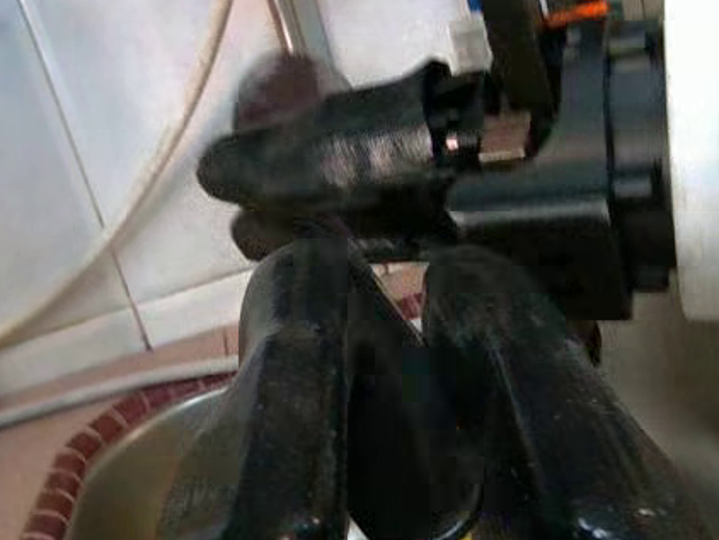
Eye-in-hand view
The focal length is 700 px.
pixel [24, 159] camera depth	18 in
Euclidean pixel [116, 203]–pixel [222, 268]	3 in
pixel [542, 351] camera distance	3 in
